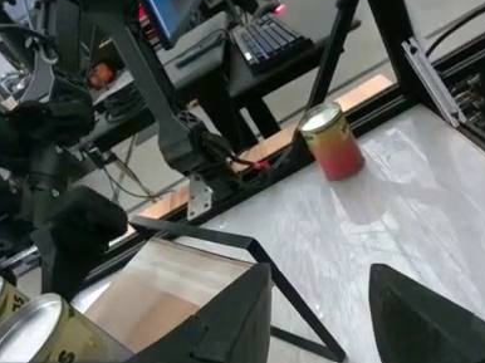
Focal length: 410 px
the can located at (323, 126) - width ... 6.3 centimetres.
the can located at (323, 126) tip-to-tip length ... 11.5 centimetres.
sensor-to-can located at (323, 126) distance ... 56.5 centimetres.
